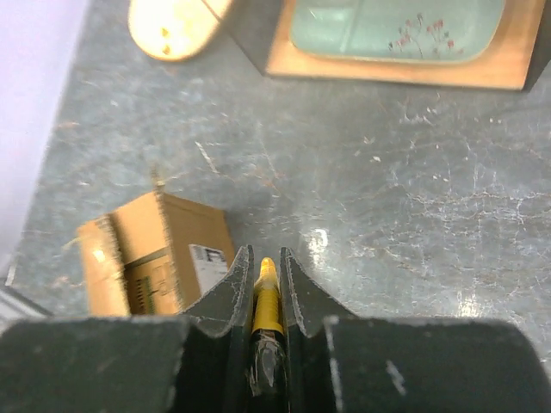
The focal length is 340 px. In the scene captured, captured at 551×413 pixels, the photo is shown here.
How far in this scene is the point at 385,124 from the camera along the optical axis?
38.2 cm

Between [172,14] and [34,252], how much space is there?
48.4cm

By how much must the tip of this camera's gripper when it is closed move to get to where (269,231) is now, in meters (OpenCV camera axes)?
(-0.003, 0.010, 0.273)

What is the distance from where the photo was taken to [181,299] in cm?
29.1

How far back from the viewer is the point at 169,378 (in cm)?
3.1

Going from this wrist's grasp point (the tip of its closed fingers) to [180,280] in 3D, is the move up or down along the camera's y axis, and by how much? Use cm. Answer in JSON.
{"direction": "down", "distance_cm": 4.5}

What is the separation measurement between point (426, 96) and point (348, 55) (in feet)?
0.322

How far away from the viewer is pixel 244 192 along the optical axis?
445mm

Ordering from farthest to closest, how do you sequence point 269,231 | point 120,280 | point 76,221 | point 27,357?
point 76,221 → point 269,231 → point 120,280 → point 27,357

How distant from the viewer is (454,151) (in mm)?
350

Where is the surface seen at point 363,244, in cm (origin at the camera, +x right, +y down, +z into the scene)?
(10.0, 4.2, 37.4)

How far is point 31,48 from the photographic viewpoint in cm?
63.4

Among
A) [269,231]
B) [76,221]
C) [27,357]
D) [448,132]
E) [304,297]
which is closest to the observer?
[27,357]

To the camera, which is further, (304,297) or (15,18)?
(15,18)

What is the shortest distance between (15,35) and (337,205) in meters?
0.667

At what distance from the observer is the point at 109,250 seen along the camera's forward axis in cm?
32.9

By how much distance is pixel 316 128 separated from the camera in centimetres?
41.6

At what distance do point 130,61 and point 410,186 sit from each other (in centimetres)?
49.9

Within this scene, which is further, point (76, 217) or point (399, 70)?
point (76, 217)

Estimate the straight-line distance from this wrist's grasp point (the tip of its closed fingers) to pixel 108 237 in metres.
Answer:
0.246

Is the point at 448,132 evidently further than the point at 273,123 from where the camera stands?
No

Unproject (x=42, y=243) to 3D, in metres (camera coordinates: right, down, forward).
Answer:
(-0.417, 0.066, 0.600)

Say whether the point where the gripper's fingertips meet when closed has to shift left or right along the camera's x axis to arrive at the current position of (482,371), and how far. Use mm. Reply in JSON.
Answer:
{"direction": "right", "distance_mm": 21}

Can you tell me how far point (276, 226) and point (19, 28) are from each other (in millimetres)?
620

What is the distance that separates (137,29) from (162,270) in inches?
16.47

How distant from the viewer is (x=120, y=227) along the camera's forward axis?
0.351 m

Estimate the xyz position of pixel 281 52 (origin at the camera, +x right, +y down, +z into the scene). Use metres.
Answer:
(0.010, -0.200, 0.434)
